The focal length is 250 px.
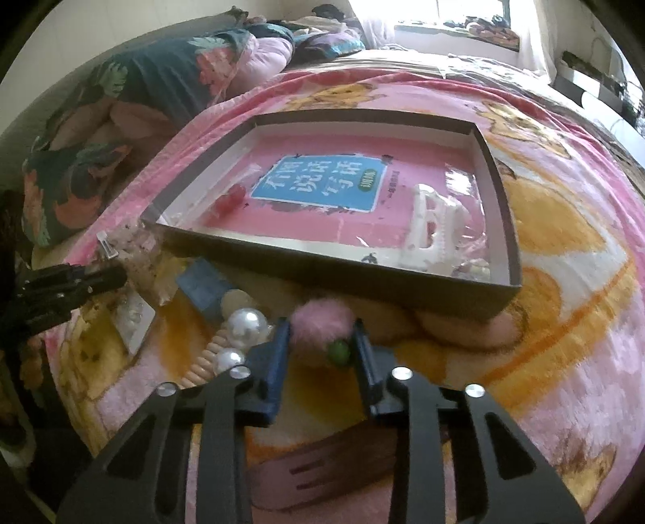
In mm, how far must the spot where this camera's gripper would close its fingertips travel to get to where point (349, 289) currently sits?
31

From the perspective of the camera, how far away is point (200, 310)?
134 mm

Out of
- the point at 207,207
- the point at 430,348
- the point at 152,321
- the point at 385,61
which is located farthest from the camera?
the point at 385,61

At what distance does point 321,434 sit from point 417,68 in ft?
3.193

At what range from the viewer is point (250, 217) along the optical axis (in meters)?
0.211

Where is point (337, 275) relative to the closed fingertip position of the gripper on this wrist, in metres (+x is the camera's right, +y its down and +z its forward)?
(0.008, -0.031, 0.005)

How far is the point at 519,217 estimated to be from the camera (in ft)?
0.537

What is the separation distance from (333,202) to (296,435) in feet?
0.567

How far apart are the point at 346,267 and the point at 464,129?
0.240m

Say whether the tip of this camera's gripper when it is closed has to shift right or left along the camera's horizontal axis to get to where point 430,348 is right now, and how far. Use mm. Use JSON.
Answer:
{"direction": "right", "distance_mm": 60}

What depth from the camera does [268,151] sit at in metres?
0.291

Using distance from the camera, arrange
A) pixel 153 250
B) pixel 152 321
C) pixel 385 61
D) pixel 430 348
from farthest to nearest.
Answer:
pixel 385 61 > pixel 153 250 > pixel 152 321 > pixel 430 348

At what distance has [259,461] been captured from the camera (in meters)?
0.094

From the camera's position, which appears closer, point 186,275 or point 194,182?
point 186,275

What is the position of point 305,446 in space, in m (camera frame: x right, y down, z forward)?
(-0.007, 0.090, 0.099)

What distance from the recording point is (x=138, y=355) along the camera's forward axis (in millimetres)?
140

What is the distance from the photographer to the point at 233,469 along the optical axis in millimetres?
39

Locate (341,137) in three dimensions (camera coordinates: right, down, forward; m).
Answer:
(0.027, -0.161, 0.282)

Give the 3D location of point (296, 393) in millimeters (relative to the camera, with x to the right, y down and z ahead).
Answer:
(-12, 68, 118)

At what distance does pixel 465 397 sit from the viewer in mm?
61

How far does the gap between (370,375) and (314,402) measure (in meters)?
0.052

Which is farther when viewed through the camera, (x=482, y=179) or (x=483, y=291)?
(x=482, y=179)

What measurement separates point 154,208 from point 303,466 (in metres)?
0.249

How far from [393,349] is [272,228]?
131 mm

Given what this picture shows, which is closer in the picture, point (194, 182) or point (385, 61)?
point (194, 182)

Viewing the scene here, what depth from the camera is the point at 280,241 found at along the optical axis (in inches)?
7.39

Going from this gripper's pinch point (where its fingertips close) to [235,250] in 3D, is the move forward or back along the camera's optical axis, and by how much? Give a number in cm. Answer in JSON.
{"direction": "forward", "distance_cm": 2.1}
